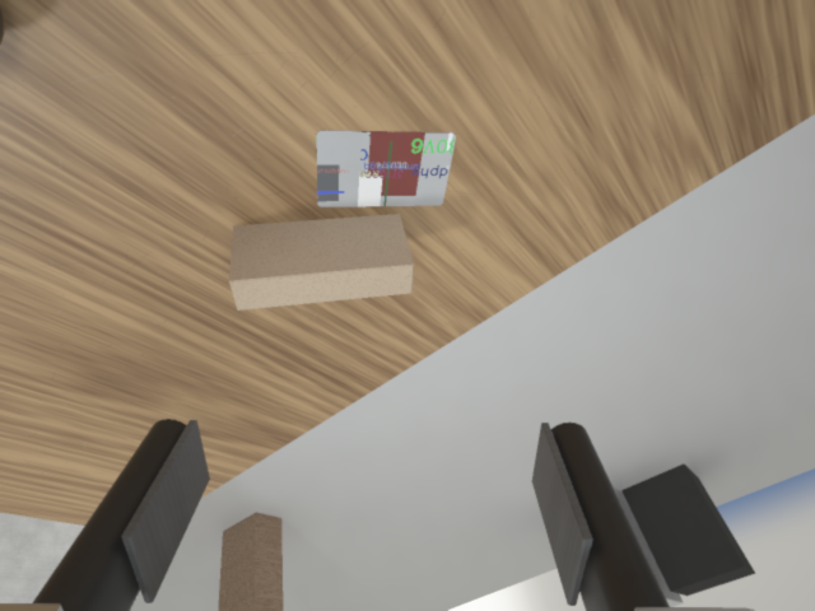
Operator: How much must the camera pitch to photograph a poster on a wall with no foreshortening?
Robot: 42 deg
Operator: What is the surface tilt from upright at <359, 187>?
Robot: 90 deg
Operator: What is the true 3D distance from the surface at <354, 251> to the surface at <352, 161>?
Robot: 6 centimetres
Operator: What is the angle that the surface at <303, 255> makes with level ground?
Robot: 90 deg
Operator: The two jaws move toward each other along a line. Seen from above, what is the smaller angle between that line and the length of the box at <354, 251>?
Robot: 2 deg
